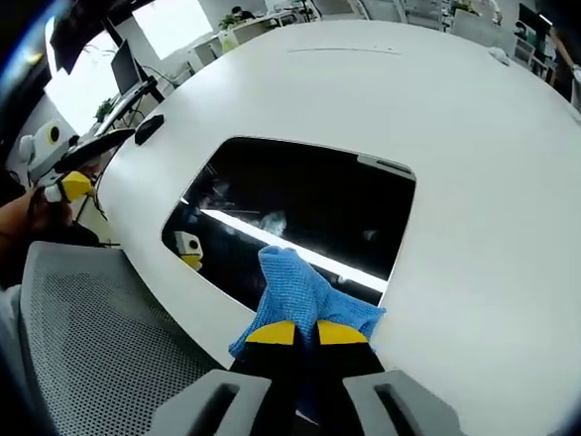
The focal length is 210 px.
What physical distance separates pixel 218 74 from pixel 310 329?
0.67m

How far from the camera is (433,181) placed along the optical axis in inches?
5.89

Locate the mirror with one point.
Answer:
(303, 210)

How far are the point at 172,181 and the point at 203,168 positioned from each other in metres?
0.06

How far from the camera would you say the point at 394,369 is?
9.6 cm

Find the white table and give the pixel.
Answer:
[482,165]

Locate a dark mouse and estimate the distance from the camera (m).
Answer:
(149, 129), 0.408 m

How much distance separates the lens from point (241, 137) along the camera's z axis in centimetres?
24.8

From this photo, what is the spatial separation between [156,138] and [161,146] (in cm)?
7.8

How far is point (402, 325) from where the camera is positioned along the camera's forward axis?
0.11 meters

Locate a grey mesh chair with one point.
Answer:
[105, 354]

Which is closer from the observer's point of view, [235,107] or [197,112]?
[235,107]

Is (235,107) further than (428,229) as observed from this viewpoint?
Yes

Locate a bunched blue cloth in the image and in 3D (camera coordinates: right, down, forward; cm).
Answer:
[301,291], at (0.6, 3.7, 10.0)

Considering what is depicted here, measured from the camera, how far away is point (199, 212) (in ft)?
0.67

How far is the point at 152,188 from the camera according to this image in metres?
0.27

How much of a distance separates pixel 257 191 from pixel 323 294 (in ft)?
0.39

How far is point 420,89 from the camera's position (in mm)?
218

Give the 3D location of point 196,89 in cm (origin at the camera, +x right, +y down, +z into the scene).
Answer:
(-27.4, -37.9, 48.2)

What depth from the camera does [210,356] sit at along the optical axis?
0.14 meters

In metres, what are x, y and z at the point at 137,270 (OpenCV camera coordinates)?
(-0.193, 0.063, 0.205)
